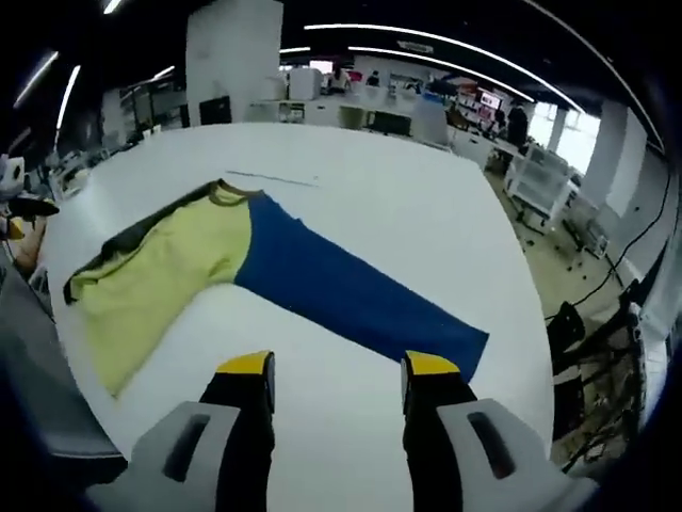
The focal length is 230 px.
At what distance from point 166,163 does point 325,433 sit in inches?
36.10

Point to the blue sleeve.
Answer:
(351,294)

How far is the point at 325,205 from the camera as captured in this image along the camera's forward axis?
414 mm

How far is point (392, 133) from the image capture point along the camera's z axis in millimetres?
2718

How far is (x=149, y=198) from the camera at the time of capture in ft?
1.395

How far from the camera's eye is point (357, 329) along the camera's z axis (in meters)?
0.232

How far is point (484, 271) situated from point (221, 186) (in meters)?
0.546

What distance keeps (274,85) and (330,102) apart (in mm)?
743

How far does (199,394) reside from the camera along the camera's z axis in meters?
0.163

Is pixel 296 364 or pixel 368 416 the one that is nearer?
pixel 368 416

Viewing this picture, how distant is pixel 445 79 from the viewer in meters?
4.050

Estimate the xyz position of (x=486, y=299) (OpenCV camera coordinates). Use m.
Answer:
(0.214, 0.063, 0.271)

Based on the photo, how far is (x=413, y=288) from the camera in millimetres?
282

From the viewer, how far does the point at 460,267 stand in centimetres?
31.6

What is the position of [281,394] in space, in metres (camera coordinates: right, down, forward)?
(-0.052, 0.130, 0.179)

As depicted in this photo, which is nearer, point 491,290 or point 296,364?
point 296,364

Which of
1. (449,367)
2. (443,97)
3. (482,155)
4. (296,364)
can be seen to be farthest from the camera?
(443,97)

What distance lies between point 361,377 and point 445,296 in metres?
0.157
